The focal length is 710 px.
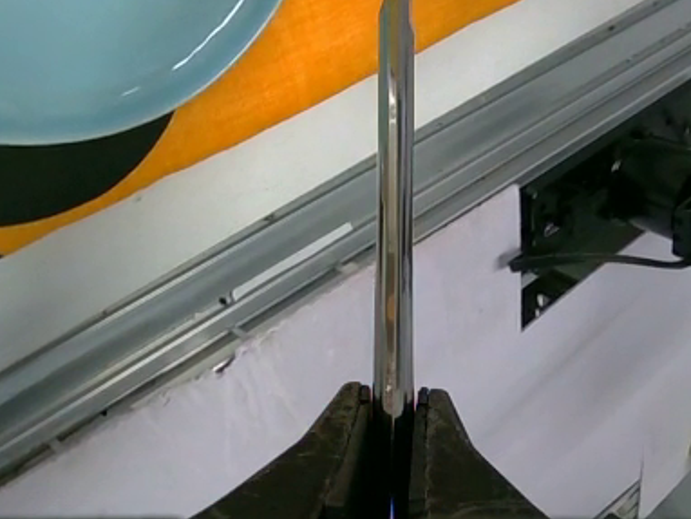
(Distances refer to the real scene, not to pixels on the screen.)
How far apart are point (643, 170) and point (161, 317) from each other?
12.74 inches

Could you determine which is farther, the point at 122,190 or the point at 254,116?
the point at 254,116

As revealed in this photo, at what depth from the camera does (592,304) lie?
1.839ft

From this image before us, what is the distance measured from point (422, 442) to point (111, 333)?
0.23 m

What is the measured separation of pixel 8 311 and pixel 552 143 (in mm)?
321

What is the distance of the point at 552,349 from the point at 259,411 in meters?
0.27

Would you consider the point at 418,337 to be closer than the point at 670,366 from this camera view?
Yes

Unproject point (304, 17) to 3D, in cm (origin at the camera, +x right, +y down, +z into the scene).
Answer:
(-1.5, -9.7, 29.8)

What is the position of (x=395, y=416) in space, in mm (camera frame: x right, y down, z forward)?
(9, 28, 125)

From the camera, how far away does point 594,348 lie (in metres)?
0.59

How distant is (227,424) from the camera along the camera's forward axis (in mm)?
361

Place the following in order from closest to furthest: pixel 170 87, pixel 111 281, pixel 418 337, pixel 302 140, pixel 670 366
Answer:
1. pixel 170 87
2. pixel 111 281
3. pixel 302 140
4. pixel 418 337
5. pixel 670 366

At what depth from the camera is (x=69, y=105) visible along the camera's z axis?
10.03 inches

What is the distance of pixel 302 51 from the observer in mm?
303

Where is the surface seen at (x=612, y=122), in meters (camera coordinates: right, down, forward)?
(0.179, -0.092, 0.469)

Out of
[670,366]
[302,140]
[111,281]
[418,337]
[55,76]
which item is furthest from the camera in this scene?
[670,366]

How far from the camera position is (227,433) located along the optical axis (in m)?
0.36

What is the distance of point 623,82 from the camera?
471mm

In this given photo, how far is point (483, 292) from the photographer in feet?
1.49

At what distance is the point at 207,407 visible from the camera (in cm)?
34.9

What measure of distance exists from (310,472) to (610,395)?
625 millimetres

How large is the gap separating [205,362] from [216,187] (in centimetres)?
8.5

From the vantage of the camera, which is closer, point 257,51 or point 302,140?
point 257,51
